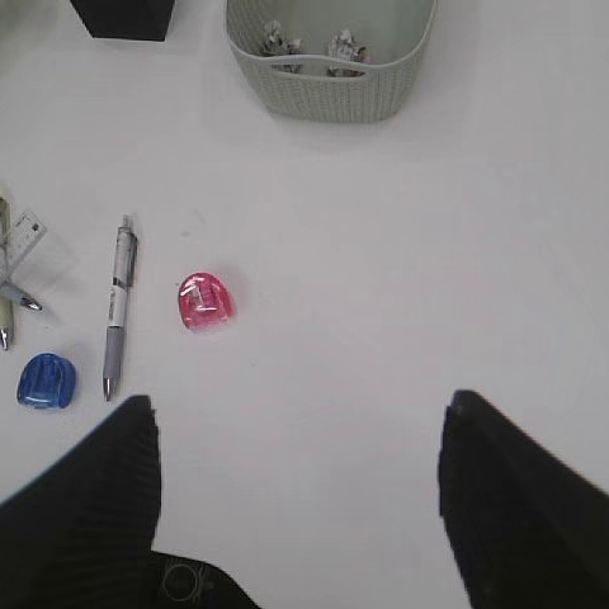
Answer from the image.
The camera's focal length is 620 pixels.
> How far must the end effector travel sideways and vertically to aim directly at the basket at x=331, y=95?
right 3.5 cm, then up 0.5 cm
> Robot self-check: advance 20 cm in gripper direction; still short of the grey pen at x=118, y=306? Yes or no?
yes
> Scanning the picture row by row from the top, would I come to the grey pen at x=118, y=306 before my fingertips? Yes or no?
yes
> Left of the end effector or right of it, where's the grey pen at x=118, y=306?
left
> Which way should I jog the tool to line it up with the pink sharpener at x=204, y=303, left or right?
left
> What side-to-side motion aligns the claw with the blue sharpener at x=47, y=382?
left 17.8 cm
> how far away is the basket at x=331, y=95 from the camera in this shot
47.1 cm
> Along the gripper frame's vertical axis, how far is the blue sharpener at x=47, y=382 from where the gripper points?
down 18.7 cm
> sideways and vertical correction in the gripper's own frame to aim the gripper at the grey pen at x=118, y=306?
left 13.1 cm, then down 14.5 cm
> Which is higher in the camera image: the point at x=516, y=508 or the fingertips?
the fingertips
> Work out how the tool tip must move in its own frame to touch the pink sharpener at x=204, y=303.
left 6.3 cm, then down 13.7 cm, then forward 32.1 cm
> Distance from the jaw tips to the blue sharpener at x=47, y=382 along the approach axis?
29.5 cm
